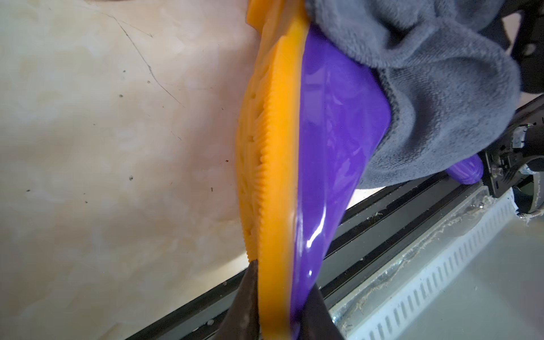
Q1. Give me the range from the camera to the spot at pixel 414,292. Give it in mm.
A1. 201

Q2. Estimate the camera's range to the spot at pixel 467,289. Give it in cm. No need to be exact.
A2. 23

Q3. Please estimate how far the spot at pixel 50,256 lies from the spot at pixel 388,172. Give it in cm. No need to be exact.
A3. 19

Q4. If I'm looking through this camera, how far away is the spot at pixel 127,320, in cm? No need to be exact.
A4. 11

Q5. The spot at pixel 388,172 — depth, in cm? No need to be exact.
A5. 11

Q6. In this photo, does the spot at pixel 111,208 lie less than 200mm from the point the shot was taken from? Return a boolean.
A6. True

